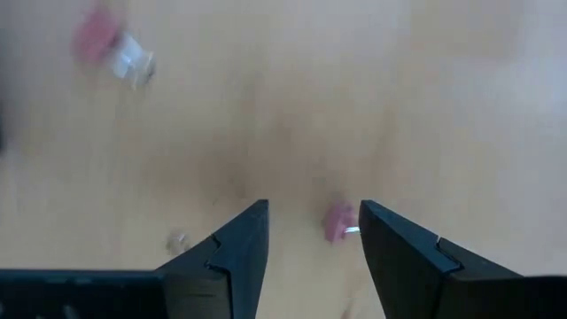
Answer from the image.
How far is the small pink clip near (x=337, y=221) from me, looking through this camera (cm)? -> About 12.3cm from the camera.
quick q: pixel (x=192, y=216) farther from cam than pixel (x=260, y=242)? -> yes
What's the z-distance of pixel (x=207, y=97) from the camera (cm)? -> Its depth is about 10.9cm.
